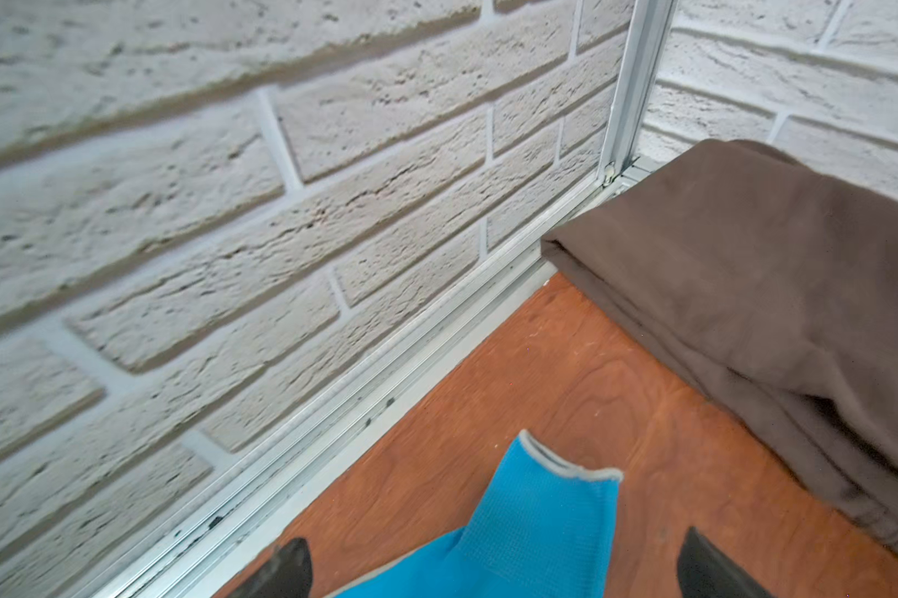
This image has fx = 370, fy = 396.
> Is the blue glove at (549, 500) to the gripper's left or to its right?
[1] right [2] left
1
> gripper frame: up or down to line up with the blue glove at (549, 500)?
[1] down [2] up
1
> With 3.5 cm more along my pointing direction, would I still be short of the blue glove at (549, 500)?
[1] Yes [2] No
1
